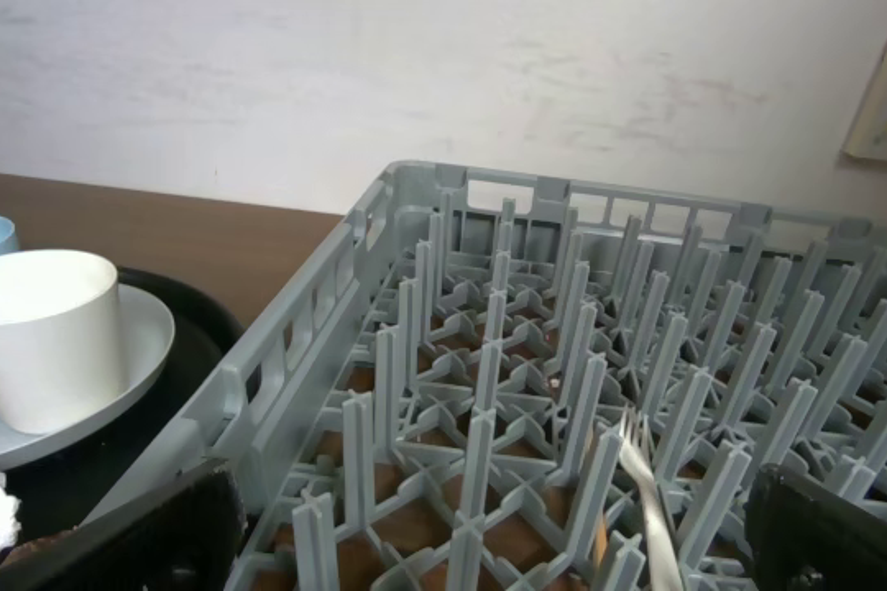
Query: Looking down the gripper's axis, how far ahead of the tips is the blue cup?
Result: Roughly 0.217 m ahead of the tips.
Query: depth of the plate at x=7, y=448
Result: About 0.265 m from the camera.
Query: I need the approach-axis distance from the fingertips to the fork.
Result: The fork is 0.196 m ahead.
Query: The blue cup left of the gripper?
Result: Yes
Query: What is the lateral distance, with direction, from the gripper tips to the plate?
Result: Something like 0.245 m to the left.
Query: Is the target, the fork, left or right of where the fingers are?
Result: Right, no doubt.
